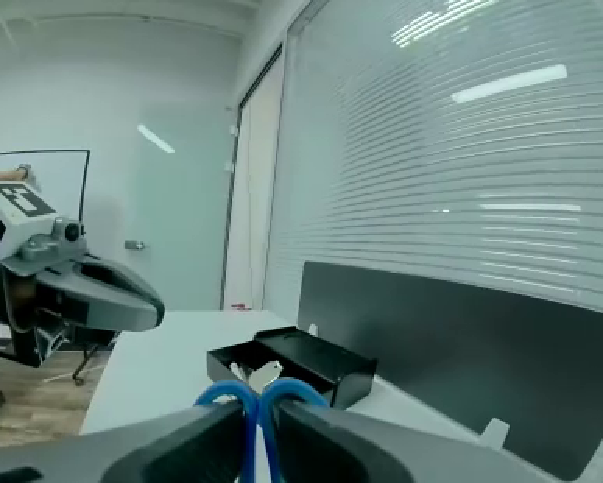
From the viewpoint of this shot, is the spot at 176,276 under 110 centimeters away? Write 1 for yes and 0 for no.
0
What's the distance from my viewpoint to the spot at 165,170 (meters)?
Looks like 1.789 meters.
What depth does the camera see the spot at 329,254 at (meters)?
Its depth is about 0.762 meters.
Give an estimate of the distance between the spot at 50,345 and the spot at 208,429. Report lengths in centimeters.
About 19.6 centimeters, straight-line.
